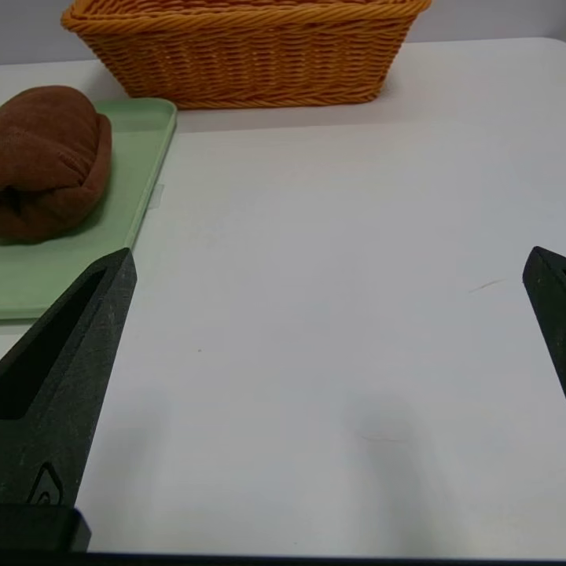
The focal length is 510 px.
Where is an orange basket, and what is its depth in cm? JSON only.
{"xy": [207, 53], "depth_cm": 40.8}
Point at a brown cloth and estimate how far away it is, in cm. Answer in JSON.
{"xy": [26, 181], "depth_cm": 28.4}
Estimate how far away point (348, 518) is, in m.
0.18
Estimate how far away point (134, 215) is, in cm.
33.5
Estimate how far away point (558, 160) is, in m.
0.36
